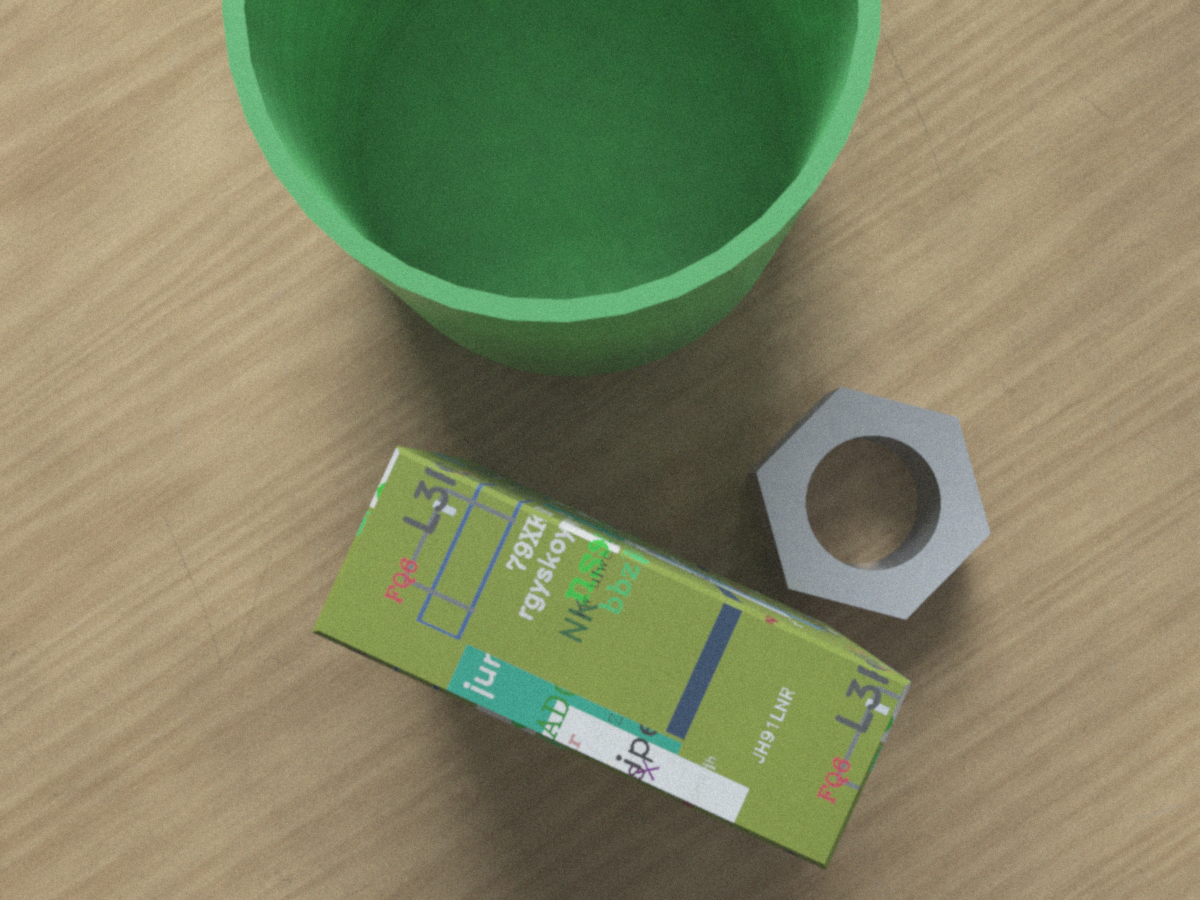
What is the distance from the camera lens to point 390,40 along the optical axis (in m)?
0.273

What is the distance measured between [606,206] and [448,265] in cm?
3.3

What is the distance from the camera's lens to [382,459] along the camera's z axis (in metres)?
0.280

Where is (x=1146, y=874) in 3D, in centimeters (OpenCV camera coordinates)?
(10.8, 8.4, 27.6)

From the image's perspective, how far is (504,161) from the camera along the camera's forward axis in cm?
27.7

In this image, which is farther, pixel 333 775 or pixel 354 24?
pixel 333 775

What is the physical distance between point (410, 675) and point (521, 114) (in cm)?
12.9

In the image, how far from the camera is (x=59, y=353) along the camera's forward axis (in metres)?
0.281

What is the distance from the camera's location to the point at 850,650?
20.4cm

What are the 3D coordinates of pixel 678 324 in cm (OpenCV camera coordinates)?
(1.3, -2.0, 22.6)

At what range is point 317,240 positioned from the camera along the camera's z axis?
0.281 meters

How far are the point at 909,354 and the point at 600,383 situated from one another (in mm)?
62

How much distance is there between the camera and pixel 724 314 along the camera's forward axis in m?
0.269

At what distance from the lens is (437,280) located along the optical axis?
0.614 ft

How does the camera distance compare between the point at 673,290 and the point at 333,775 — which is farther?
the point at 333,775

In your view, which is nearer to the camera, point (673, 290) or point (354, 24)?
point (673, 290)

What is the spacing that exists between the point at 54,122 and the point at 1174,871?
268 mm
